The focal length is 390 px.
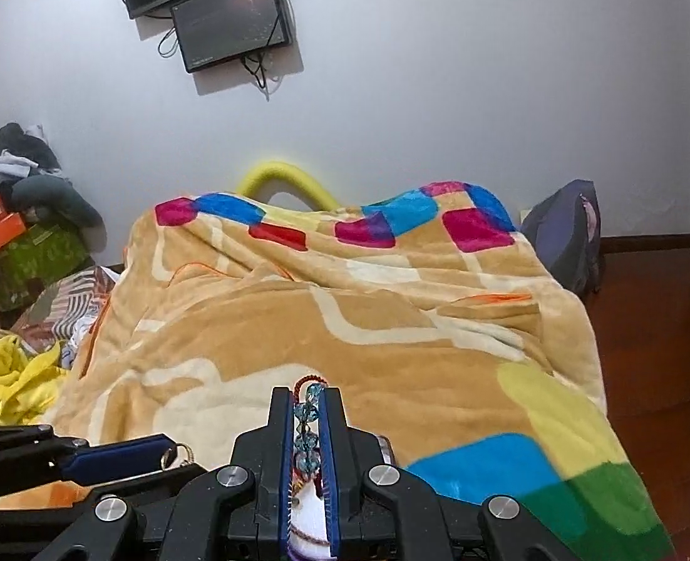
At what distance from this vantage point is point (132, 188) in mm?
1490

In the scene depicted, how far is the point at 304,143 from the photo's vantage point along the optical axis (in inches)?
54.04

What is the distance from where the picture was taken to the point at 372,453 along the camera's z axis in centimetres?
8.9

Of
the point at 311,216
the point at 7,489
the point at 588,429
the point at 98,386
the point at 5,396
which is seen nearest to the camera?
the point at 7,489

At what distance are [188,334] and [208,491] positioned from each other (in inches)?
13.83

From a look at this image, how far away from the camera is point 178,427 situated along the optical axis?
0.30 meters

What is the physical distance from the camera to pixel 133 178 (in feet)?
4.81

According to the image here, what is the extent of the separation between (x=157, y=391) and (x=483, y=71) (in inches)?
54.33

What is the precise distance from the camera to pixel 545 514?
18.6cm

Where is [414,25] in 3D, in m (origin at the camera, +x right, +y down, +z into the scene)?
(0.267, -0.880, 1.114)

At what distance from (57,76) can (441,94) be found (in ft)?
5.33

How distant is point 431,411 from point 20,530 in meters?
0.27

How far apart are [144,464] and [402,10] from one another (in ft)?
4.65

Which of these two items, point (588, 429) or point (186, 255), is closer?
point (588, 429)

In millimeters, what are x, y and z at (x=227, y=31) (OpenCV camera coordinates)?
(-372, -868, 1090)

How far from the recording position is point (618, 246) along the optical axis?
4.789ft

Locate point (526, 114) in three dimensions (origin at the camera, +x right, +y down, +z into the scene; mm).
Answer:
(686, -616, 1235)

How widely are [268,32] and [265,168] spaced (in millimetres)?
522

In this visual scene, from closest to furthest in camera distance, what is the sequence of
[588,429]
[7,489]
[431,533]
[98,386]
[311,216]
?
[431,533] < [7,489] < [588,429] < [98,386] < [311,216]

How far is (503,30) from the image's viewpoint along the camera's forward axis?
1.08 m

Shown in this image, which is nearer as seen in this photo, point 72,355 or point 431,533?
point 431,533

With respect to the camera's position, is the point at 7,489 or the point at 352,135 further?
the point at 352,135

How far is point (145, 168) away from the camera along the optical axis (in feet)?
4.74
